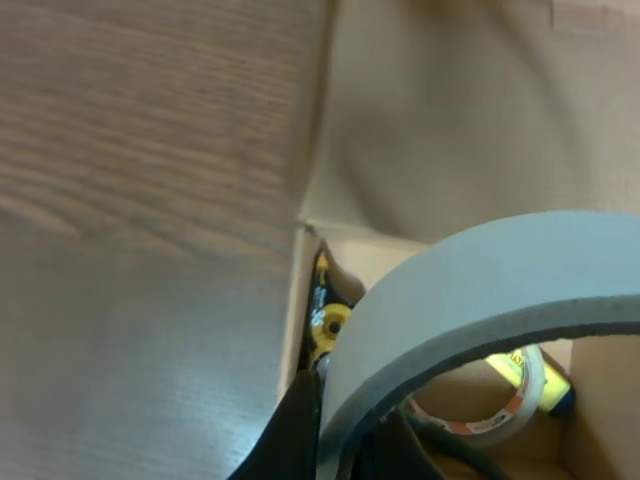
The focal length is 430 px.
Q1. What's the depth of the spot at (246,290) in this frame?
A1. Approx. 286 mm

Q2. What's the camera's distance to the spot at (596,383)?
A2. Approx. 251 mm

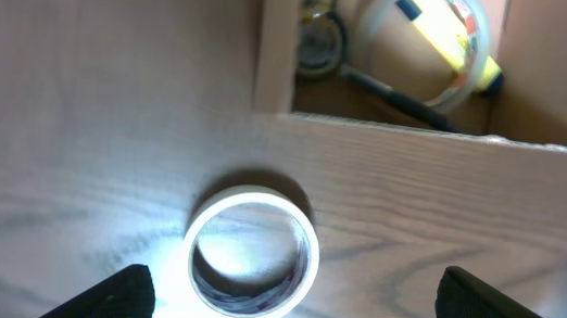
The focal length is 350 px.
Q3. What's the depth of the spot at (555,234) in this frame?
A3. Approx. 309 mm

Q4. What's the camera's distance to the spot at (153,194)?
A4. Approx. 235 mm

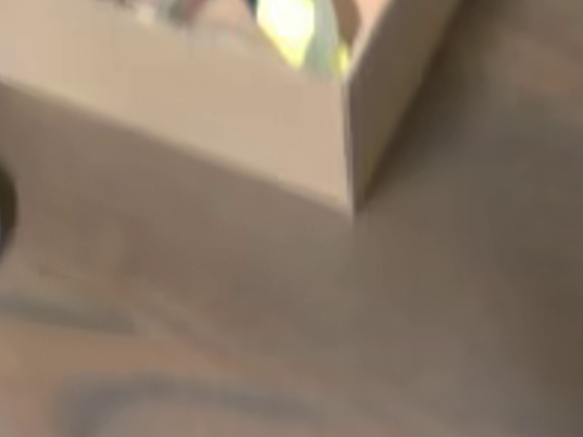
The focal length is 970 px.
Q5. What's the depth of the spot at (231,288) in this frame?
A5. Approx. 419 mm

Q6. What's the camera's distance to the spot at (13,52)?
A6. Approx. 442 mm

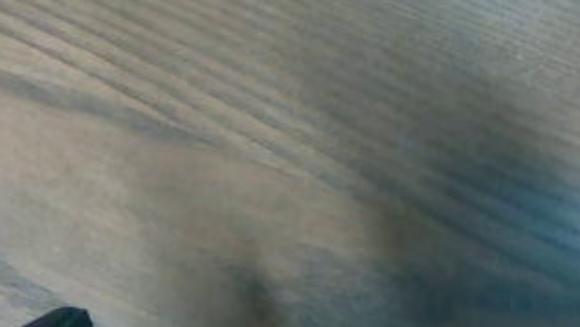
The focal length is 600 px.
Q7. What's the depth of the spot at (250,237) in this frame?
A7. Approx. 190 mm

Q8. What's the camera's distance to the spot at (290,41)?
A8. Approx. 220 mm

